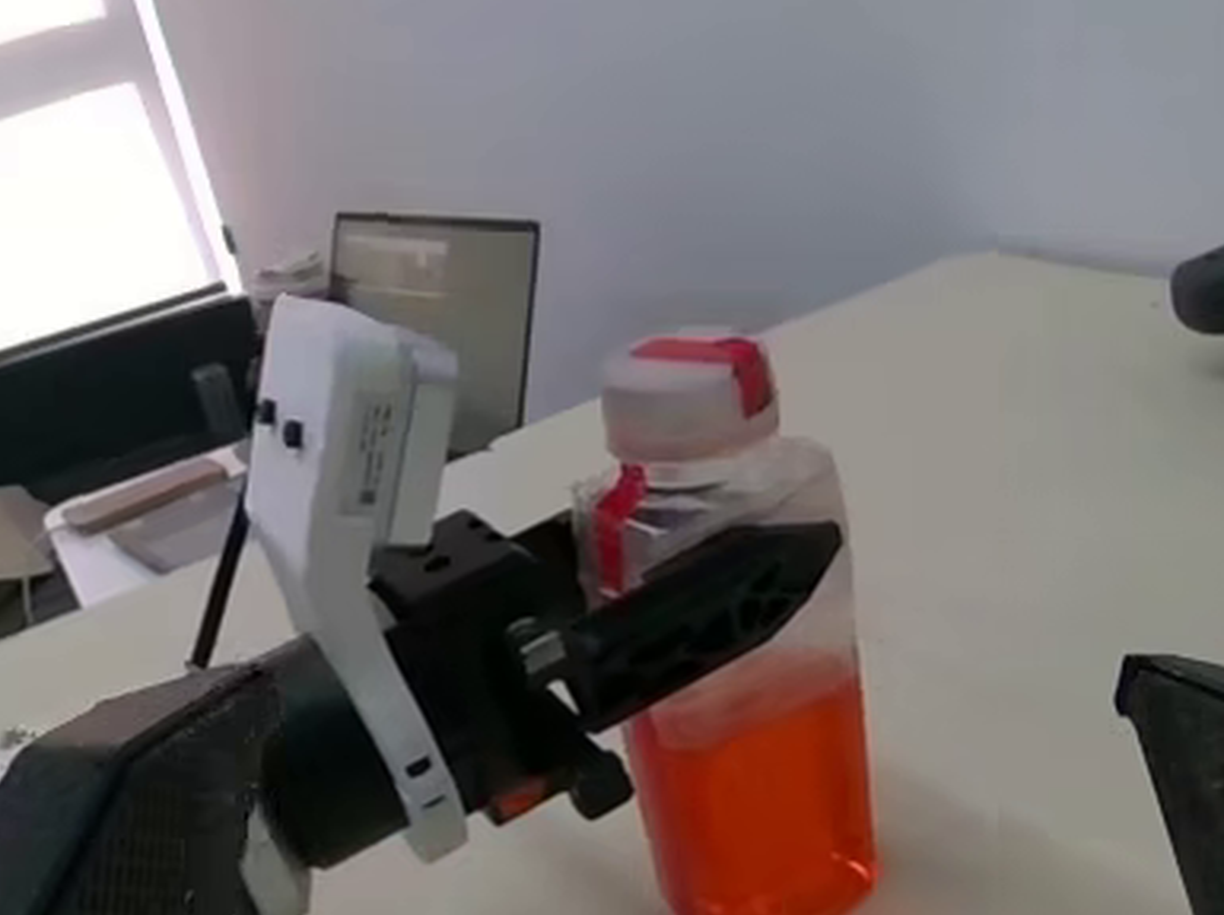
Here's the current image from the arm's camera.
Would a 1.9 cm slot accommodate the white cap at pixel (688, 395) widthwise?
No.
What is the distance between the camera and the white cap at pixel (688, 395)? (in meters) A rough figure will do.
0.26 m.
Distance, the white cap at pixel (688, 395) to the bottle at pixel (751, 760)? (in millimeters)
92 mm.
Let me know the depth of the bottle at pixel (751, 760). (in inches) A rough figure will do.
12 in.
